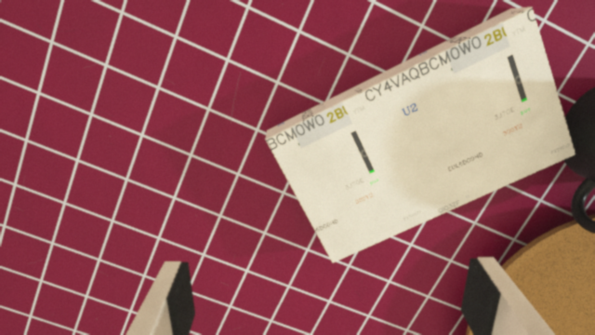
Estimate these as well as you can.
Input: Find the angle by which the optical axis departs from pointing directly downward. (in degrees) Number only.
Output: 19
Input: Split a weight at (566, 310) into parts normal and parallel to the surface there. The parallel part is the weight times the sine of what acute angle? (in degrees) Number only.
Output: 0
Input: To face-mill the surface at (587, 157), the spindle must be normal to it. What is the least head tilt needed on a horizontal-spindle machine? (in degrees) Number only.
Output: 0
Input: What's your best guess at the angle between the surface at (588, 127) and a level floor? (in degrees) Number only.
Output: 90
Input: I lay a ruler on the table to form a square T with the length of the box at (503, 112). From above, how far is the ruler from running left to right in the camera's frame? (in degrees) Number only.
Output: 67
